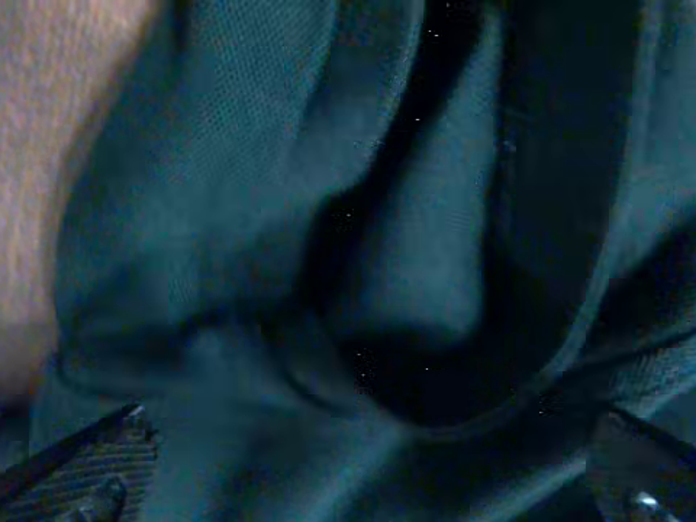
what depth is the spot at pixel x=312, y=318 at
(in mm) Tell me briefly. Its depth is about 126 millimetres.
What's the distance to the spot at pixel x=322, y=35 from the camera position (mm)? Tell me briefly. Maybe 92 millimetres.
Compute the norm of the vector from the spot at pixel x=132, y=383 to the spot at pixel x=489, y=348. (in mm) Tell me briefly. 99 millimetres or so.
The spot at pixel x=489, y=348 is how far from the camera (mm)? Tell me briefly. Roughly 125 millimetres.
